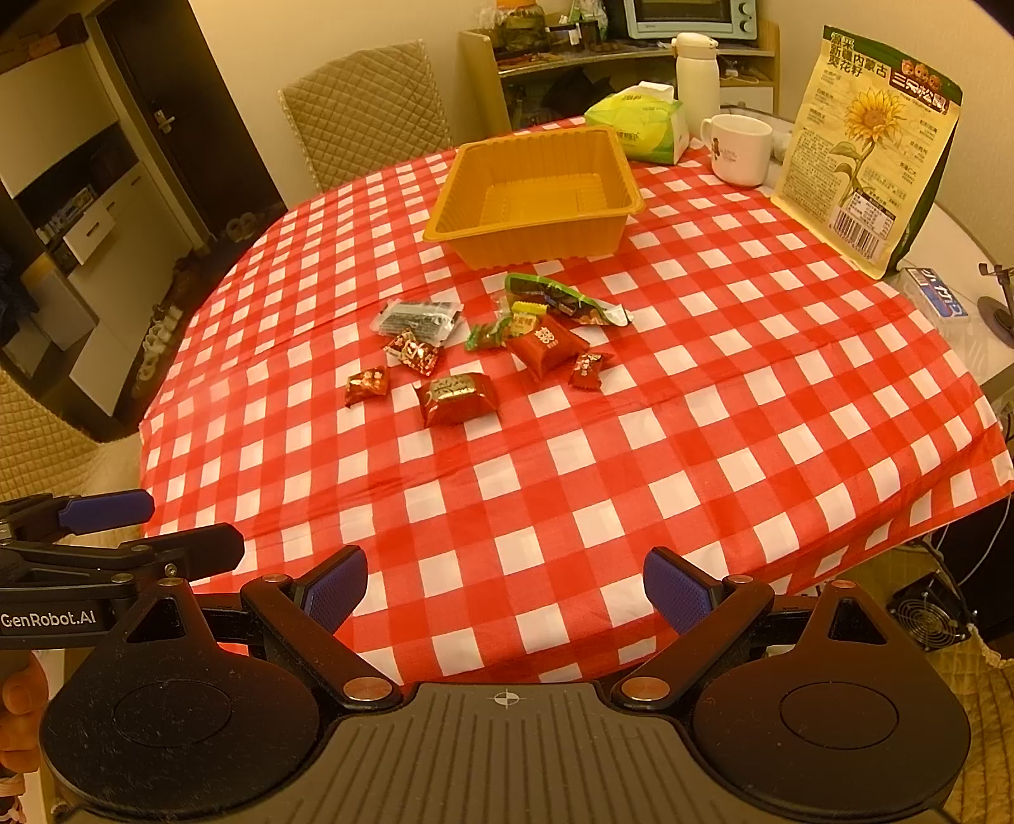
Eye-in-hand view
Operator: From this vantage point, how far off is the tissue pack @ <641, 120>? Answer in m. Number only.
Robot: 0.531
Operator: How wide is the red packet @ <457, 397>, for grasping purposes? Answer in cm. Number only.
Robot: 3.8
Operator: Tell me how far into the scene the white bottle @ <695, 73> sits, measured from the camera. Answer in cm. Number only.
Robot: 51.4
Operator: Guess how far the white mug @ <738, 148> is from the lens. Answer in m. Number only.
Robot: 0.463
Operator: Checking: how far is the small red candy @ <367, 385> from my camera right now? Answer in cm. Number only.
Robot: 40.2
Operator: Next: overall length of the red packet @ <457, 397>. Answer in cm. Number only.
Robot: 6.1
